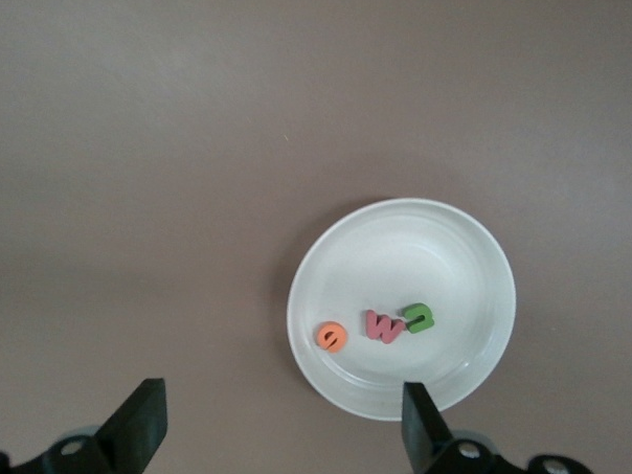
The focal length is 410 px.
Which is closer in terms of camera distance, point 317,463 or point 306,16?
point 306,16

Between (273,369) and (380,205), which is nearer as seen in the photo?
(380,205)

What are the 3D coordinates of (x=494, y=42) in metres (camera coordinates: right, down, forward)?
(0.148, -0.162, 0.336)

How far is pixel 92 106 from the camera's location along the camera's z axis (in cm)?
32.2

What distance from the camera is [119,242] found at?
1.118 ft

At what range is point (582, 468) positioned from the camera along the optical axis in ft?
0.314

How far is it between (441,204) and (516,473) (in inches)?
9.70

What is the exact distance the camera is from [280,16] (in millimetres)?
321

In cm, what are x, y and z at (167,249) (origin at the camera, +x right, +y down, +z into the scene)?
(-12.6, 1.1, 34.5)

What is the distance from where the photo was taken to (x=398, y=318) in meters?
0.365

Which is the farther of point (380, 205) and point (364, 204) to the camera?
point (364, 204)

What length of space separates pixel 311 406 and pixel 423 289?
152mm

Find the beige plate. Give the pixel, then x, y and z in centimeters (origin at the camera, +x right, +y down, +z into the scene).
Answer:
(468,264), at (13.4, 2.4, 35.5)

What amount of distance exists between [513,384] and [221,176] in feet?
1.104

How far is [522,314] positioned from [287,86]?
29.6cm

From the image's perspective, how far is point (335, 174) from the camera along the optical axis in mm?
345

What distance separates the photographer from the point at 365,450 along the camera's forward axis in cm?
38.9

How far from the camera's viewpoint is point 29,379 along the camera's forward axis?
0.355 meters
